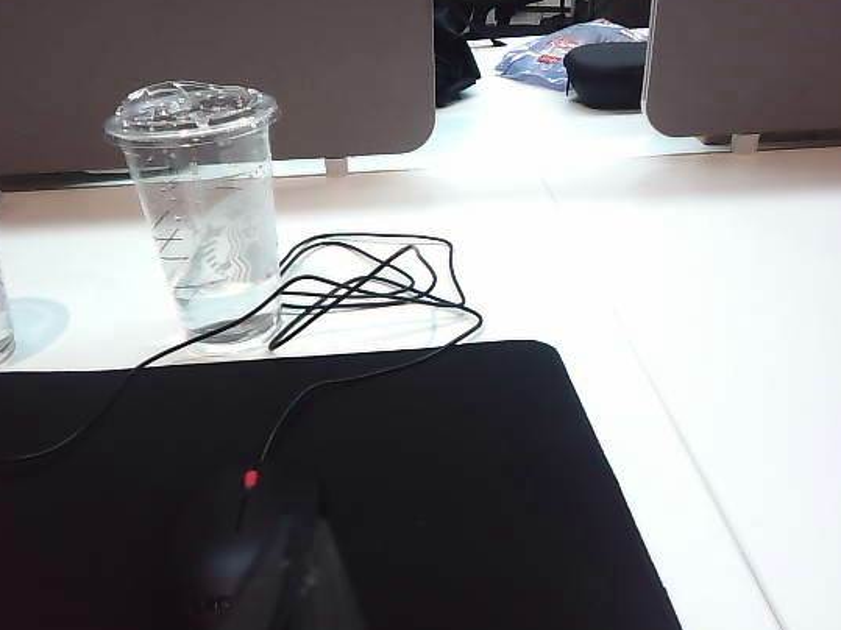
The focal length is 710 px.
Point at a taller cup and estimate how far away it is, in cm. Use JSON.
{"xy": [192, 141], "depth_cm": 36.9}
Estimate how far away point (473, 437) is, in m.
0.349
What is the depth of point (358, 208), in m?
0.642
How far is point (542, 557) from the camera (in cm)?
28.3
